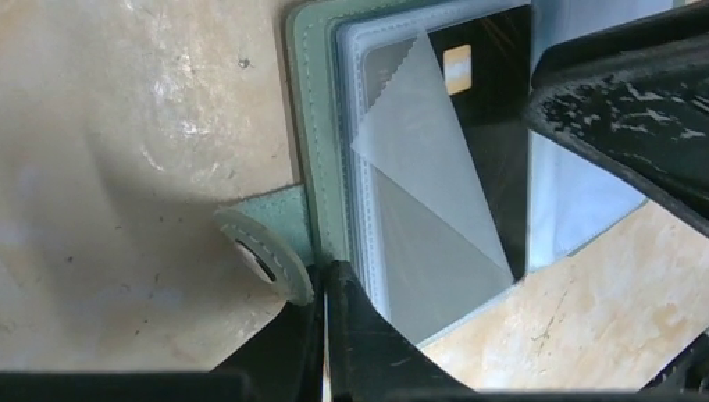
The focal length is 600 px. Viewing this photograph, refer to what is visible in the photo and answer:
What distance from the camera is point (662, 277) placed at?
0.977 ft

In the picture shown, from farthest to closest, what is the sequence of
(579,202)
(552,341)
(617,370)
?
(617,370), (552,341), (579,202)

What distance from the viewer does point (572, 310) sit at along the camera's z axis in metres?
0.249

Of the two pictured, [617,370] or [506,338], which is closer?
[506,338]

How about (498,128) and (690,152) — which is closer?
(690,152)

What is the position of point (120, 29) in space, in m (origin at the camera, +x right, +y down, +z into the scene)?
(-0.042, -0.031, 0.105)

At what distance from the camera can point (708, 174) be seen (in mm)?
138

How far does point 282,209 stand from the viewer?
13.8cm

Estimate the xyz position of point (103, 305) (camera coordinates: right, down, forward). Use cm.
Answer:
(-5.1, 2.1, 12.0)

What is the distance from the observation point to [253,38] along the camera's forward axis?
122 mm

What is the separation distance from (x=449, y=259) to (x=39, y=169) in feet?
0.355

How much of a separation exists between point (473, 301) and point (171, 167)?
10.3 centimetres

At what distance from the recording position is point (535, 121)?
0.150m

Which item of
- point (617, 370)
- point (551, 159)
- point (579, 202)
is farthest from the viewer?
point (617, 370)

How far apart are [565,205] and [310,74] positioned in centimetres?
11.4

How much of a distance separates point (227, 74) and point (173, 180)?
0.024 metres

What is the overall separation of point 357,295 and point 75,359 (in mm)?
59

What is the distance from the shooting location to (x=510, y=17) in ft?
0.519

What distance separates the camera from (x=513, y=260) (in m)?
0.191

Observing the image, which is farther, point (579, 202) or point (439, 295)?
point (579, 202)

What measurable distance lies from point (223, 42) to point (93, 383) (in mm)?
95

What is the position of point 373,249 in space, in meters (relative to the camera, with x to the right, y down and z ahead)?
(0.005, 0.012, 0.152)

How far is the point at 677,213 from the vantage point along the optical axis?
14.1 centimetres
